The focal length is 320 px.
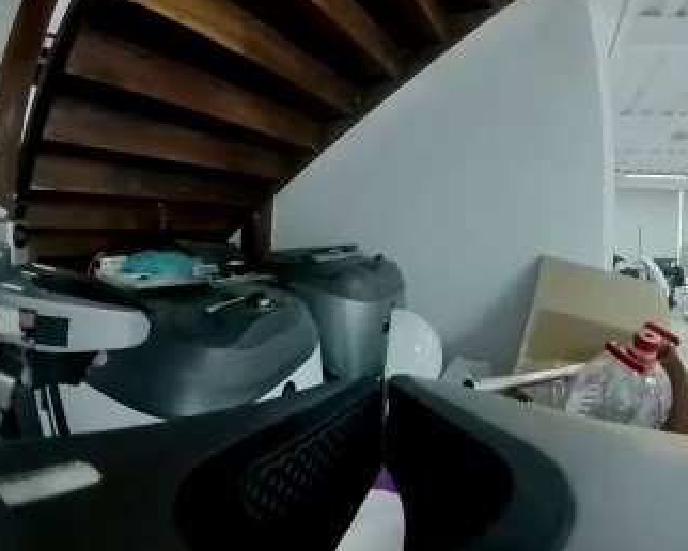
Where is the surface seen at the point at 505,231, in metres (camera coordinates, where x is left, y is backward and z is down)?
(-0.689, -1.266, -0.174)

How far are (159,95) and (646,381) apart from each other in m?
1.583

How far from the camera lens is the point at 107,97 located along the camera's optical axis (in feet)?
2.905

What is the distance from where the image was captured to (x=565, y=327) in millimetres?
1038

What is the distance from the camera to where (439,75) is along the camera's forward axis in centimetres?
124.7

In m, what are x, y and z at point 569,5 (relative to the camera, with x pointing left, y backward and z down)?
(-0.981, -0.901, -1.176)

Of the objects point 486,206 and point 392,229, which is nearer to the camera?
point 486,206

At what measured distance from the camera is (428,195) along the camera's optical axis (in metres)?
1.400

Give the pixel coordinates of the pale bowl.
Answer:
(411, 344)

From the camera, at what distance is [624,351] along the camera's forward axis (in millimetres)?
559

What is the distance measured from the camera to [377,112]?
56.64 inches

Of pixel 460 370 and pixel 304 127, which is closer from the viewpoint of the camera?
pixel 460 370

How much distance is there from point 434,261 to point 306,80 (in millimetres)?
974

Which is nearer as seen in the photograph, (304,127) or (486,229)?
(486,229)

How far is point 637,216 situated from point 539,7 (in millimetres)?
5236

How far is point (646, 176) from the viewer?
3676 mm

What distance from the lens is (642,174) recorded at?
365.8cm

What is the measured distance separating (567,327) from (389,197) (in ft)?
3.150
